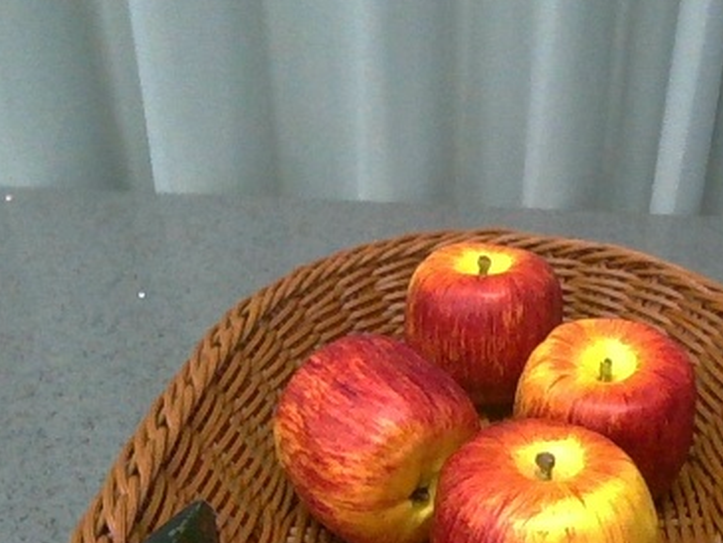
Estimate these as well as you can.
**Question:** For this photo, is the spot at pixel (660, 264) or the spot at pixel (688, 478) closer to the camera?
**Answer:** The spot at pixel (688, 478)

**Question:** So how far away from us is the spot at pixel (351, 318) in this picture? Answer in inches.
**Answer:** 15.1 inches

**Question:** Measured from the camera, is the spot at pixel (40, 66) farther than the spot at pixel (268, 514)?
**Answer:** Yes

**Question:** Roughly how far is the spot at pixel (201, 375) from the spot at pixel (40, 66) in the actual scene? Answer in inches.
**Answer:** 18.1 inches

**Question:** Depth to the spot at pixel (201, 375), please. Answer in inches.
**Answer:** 11.8 inches

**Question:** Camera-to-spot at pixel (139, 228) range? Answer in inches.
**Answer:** 24.4 inches

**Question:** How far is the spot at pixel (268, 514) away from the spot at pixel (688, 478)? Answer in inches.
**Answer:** 6.7 inches

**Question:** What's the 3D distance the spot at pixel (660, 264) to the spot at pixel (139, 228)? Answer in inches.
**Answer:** 15.6 inches

